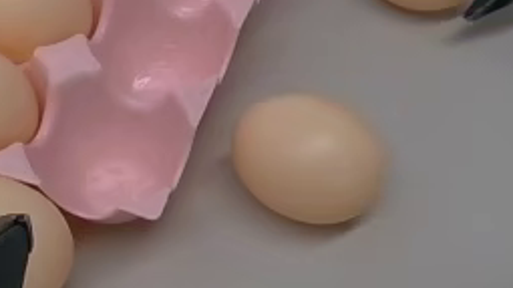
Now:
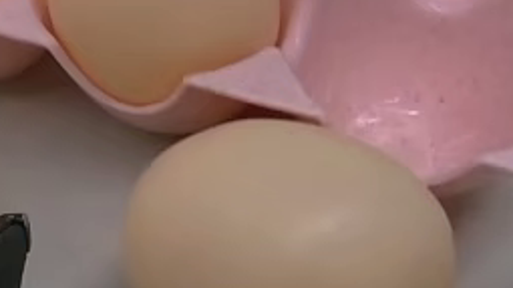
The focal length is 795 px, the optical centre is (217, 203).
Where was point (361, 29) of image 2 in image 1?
[85, 121]
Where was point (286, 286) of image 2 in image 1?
out of view
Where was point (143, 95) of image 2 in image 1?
out of view
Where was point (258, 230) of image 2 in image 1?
out of view
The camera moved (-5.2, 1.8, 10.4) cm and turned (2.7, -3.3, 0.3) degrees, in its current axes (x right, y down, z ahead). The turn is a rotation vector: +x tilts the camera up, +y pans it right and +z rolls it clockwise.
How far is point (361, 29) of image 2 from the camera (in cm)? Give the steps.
Same point in image 1: (85, 121)
Lens distortion: small
Without the rotation = (85, 121) rotated by (-2.7, 3.3, -0.3) degrees = (132, 160)
Disparity in x = 132 - 361 = -229 px
Pixels from centre = 132 - 217 = -85 px
Depth = (focal length × move right - pixels from centre × move ahead) / disparity = (795 × (-5.2) - (-85) × 10.4) / (-229) = (-4134 - (-884)) / (-229) = -3250 / (-229) = 14.2 cm
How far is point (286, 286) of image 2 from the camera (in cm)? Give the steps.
Same point in image 1: out of view, so can't triangulate
Depth ≈ 9.8 cm
